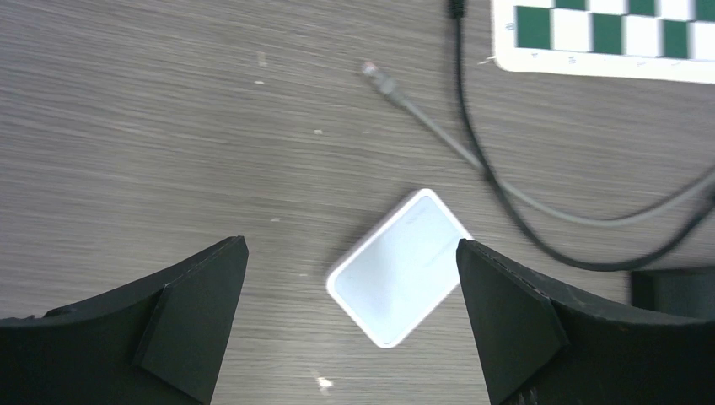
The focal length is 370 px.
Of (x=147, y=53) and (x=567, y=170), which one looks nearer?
(x=147, y=53)

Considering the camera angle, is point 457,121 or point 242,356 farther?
point 457,121

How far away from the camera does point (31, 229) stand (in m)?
0.24

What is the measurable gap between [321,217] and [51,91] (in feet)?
0.66

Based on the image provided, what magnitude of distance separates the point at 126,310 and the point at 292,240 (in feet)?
0.63

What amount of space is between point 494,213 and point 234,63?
234 mm

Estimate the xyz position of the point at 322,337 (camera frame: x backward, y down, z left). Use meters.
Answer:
(-0.271, 0.100, 0.026)

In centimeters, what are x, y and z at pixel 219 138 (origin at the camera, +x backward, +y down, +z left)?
(-26.3, -4.7, 10.0)

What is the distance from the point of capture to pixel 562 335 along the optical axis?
0.245 ft

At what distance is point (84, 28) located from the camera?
0.818 feet

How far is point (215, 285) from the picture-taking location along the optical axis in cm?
11.9

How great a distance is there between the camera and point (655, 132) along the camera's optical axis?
0.33 m

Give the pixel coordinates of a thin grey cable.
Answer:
(439, 131)

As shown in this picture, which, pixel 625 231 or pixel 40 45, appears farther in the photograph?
pixel 625 231

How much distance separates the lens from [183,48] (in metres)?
0.26

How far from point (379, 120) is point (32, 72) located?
0.24m

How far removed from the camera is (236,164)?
0.868 ft

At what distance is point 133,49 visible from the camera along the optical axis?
0.25 m

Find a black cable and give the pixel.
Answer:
(461, 84)
